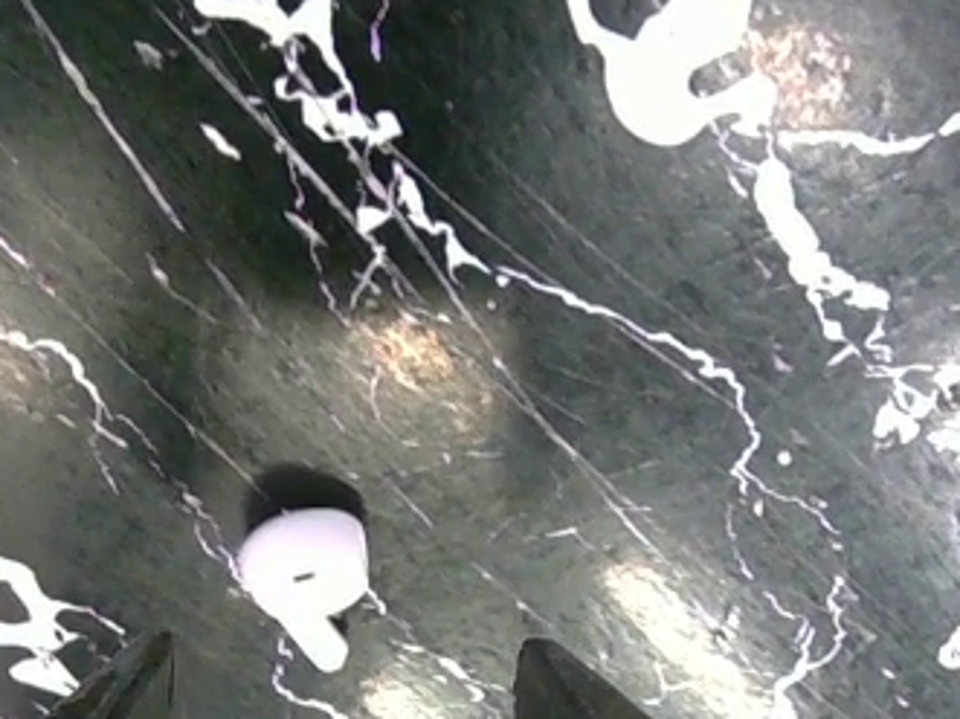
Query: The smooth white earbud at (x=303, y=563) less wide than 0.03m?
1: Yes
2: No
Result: 1
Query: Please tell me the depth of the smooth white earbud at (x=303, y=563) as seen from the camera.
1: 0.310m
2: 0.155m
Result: 2
